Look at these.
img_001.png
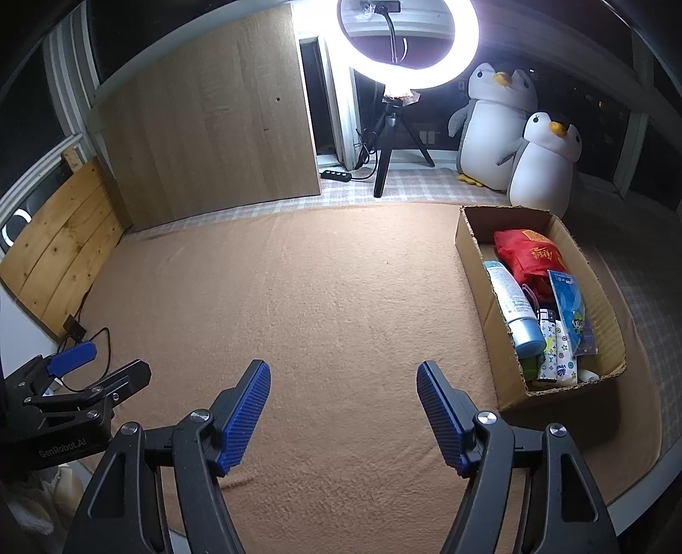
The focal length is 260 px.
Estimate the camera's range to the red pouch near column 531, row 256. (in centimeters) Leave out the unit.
25.9
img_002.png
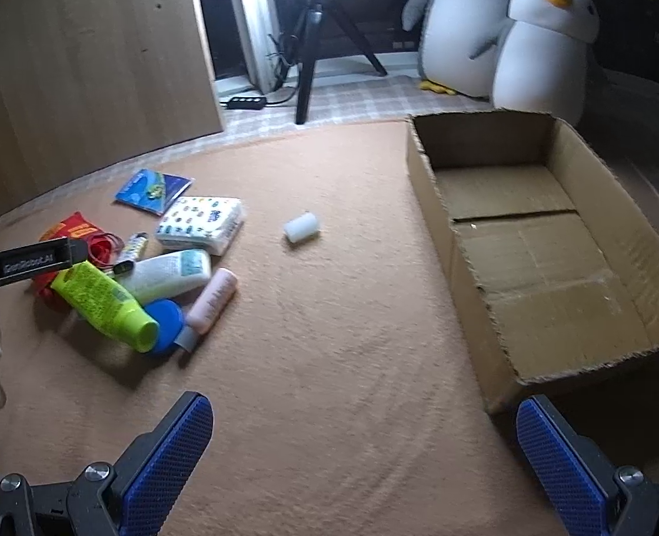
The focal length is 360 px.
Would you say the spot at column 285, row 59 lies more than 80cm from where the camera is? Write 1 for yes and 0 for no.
0
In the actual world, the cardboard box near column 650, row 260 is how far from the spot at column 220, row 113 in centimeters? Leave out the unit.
52.4
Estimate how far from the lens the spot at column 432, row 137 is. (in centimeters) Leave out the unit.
32.4
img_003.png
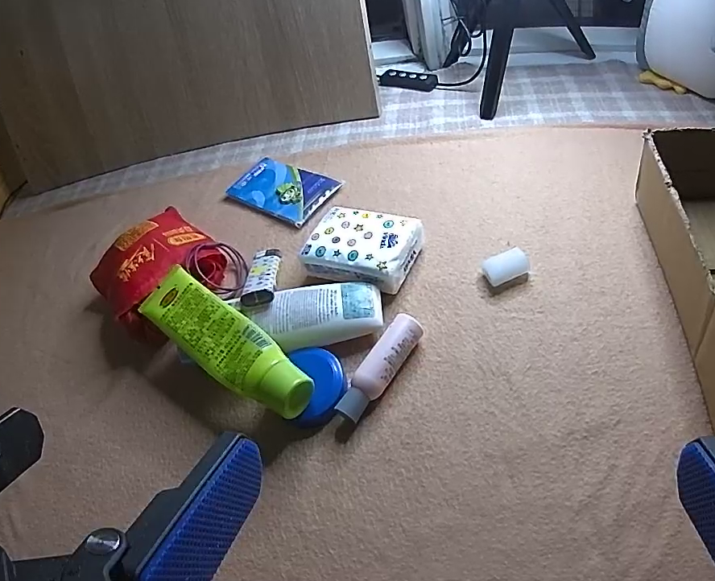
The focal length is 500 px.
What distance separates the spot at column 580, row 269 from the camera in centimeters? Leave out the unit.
31.2
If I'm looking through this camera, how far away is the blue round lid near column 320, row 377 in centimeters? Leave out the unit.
29.6
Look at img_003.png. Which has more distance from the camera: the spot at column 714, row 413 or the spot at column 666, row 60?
spot at column 666, row 60
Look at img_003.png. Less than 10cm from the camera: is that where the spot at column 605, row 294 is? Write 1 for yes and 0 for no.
0
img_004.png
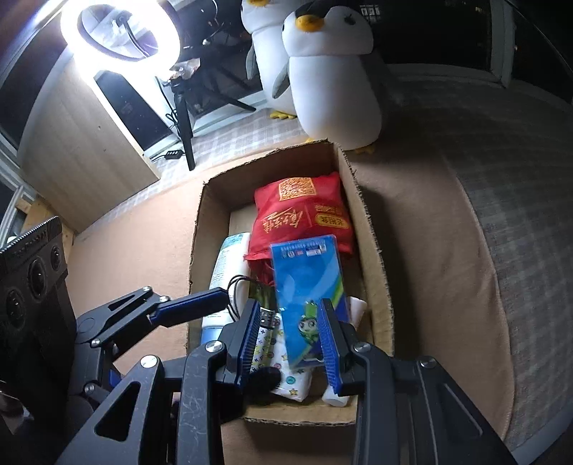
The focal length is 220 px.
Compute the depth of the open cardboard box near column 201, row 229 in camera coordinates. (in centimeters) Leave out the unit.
23.6
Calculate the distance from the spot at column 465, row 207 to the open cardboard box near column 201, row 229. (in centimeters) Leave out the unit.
31.2
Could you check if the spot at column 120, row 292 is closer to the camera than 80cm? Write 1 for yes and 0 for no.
1
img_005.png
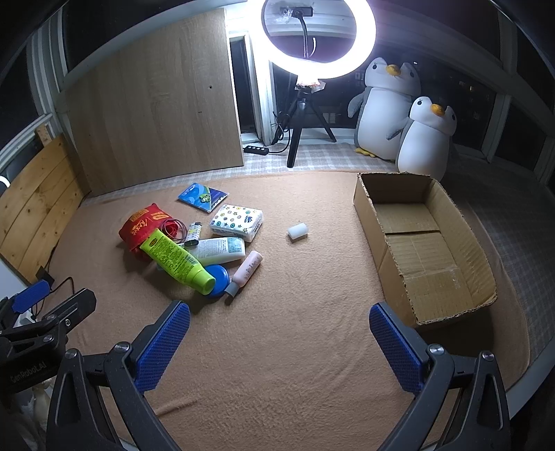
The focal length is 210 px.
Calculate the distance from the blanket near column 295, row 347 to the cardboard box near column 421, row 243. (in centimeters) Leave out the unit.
26.1
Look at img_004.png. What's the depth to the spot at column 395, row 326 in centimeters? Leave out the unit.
18.3
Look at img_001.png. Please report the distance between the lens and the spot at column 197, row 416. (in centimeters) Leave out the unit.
7.0
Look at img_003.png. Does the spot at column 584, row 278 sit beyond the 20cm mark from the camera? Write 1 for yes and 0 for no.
1
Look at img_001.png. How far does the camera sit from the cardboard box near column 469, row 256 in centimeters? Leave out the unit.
30.0
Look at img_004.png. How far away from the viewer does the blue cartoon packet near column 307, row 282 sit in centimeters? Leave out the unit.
17.7
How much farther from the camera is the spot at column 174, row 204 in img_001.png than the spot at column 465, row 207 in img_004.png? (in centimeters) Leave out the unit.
31.7
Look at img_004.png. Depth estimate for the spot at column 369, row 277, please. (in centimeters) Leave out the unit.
18.4
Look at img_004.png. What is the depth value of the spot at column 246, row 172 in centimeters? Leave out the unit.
25.2
